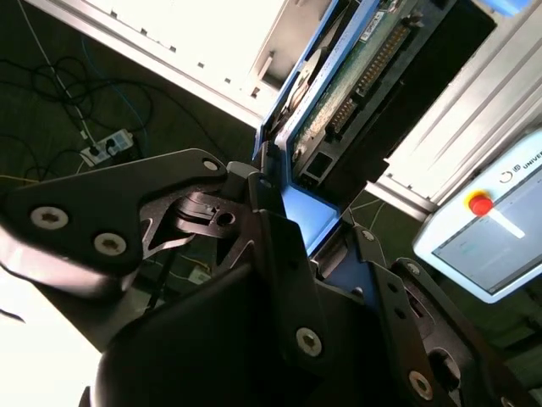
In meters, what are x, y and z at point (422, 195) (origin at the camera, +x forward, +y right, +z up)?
(0.533, 0.243, 0.010)

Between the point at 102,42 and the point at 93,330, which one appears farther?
the point at 102,42

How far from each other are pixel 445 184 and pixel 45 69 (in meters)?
1.415

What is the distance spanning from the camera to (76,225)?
0.067 meters

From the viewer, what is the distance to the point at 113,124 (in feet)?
4.412

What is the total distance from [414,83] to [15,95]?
1.619 meters

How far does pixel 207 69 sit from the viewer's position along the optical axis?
44.5cm

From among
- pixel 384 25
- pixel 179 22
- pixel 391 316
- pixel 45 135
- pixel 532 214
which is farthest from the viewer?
pixel 45 135

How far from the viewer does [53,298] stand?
0.063 metres

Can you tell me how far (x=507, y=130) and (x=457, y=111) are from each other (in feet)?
0.270

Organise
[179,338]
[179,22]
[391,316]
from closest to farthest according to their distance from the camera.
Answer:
[179,338] < [391,316] < [179,22]

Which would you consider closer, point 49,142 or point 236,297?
point 236,297

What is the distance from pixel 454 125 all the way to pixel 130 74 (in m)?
1.165

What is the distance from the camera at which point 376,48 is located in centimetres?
11.2

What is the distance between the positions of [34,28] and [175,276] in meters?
1.205

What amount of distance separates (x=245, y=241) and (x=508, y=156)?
505 millimetres

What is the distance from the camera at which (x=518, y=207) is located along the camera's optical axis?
1.643 feet

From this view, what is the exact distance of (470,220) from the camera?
0.512 meters

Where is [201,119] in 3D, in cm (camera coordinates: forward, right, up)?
(133.3, -27.0, 32.6)

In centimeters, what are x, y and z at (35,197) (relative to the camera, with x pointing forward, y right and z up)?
(6.8, -4.8, 0.1)

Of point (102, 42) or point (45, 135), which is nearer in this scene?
point (102, 42)

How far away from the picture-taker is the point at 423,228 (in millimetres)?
540

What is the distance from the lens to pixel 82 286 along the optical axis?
0.211 ft
